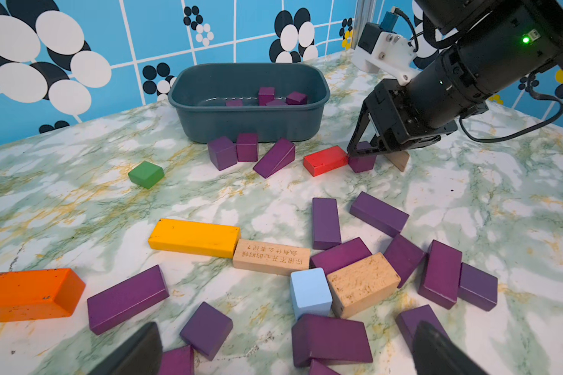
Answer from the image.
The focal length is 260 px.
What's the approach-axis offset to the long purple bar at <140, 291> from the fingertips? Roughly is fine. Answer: 10 cm
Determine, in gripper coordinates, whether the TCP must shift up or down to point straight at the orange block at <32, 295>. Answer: down
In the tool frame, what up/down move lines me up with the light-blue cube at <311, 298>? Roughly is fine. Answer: 8 cm down
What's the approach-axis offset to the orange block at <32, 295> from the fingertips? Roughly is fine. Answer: 9 cm
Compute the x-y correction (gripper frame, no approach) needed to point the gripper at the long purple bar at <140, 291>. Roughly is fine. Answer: 13 cm left; 9 cm down
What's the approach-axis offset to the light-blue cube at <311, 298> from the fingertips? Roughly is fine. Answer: 9 cm
